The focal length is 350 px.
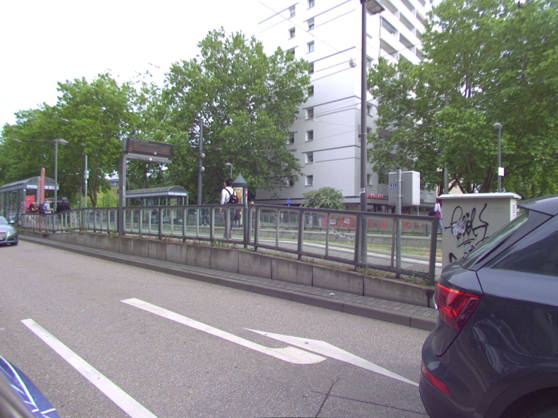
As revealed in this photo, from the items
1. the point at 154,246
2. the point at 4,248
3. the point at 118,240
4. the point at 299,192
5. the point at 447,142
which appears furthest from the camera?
the point at 299,192

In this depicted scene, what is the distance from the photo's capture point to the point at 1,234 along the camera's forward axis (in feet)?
51.4

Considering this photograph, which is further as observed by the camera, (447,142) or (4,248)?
(447,142)

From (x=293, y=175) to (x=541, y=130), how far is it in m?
27.1

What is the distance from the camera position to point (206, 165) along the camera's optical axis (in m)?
41.6

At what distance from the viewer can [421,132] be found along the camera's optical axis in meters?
32.6

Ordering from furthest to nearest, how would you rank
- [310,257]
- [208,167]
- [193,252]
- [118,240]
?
[208,167] > [118,240] > [193,252] > [310,257]

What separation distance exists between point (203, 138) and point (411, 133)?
73.6ft

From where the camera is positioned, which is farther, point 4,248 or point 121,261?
point 4,248

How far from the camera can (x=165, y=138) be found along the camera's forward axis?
35.8 metres

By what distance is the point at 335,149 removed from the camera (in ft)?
133

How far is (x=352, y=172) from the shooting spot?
3908 cm

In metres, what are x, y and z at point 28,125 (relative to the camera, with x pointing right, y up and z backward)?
(-35.77, 11.59, -51.64)

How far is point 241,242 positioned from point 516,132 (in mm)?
25541

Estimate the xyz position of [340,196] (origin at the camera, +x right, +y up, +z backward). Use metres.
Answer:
(6.09, 1.17, -33.83)

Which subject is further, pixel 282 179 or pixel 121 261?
pixel 282 179

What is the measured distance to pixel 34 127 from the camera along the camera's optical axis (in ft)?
166

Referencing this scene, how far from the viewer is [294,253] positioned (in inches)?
253

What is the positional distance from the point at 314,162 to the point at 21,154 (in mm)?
42600

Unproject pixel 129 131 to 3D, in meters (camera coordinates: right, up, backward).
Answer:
(-21.26, 10.76, -50.95)

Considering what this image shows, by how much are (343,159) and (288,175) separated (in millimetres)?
6656

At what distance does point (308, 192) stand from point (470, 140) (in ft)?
51.4

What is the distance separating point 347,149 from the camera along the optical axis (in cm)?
3956
